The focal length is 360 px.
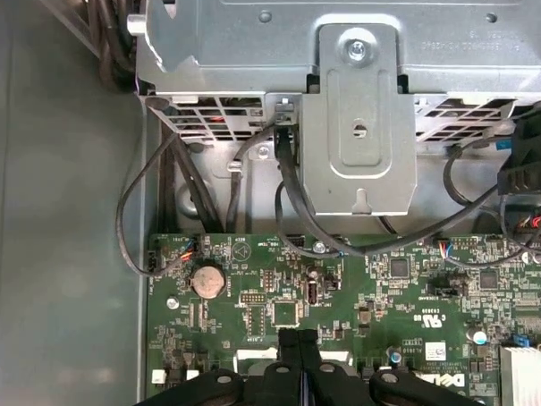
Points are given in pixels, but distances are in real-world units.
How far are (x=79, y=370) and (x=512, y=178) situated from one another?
225mm

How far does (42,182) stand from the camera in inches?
5.01

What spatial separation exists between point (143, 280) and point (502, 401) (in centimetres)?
24.0

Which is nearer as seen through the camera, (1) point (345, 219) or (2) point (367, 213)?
(2) point (367, 213)

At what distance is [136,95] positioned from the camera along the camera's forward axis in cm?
21.6

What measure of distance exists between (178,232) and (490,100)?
0.199 metres

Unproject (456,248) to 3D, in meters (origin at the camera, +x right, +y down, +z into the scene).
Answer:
(0.121, 0.029, 0.228)

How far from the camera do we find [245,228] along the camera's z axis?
0.246 metres

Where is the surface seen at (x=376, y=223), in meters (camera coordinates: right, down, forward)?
(0.072, 0.014, 0.240)

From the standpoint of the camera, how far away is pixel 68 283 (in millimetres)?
145

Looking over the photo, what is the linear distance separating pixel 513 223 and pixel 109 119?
0.828ft

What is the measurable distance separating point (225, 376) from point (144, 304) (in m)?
0.133

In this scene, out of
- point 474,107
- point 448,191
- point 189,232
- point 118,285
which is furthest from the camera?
point 189,232

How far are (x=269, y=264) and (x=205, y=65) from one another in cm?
12.7

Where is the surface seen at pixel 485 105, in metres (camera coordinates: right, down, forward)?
(0.104, -0.047, 0.170)

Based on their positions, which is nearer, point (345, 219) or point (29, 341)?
point (29, 341)

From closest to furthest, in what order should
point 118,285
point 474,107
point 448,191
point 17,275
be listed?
point 17,275
point 474,107
point 118,285
point 448,191

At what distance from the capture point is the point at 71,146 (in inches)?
5.83

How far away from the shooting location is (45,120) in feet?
0.423

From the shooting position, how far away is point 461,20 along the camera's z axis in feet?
0.506

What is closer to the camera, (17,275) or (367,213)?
(17,275)

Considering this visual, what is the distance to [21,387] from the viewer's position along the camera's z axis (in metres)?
0.116

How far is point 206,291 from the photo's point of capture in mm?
222
